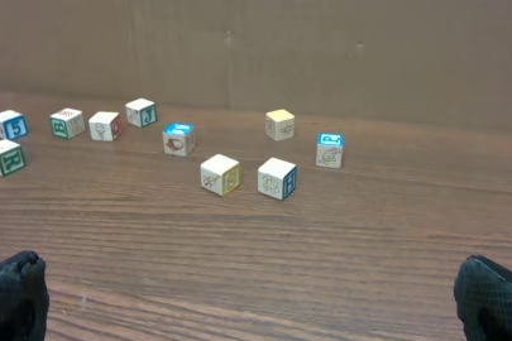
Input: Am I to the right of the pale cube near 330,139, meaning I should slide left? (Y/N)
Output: N.
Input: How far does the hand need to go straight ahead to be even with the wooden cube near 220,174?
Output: About 29.7 cm, forward only.
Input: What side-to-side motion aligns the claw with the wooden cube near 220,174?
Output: From here, 4.4 cm to the left.
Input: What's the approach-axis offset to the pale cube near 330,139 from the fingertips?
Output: 37.3 cm in the pointing direction.
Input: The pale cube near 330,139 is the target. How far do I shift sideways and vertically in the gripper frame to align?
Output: Shift 8.2 cm to the right and 15.1 cm down.
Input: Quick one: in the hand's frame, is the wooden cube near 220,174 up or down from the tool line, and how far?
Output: Move the gripper 15.5 cm down.
